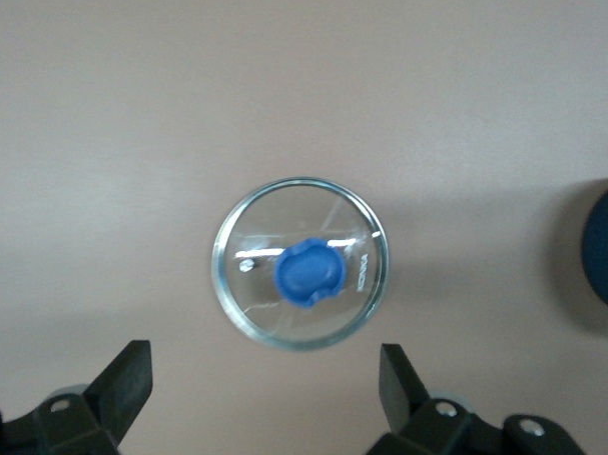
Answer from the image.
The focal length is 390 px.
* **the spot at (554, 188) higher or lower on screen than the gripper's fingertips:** higher
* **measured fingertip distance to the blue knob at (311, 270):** 6.9 in
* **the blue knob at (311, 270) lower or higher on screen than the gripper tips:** higher
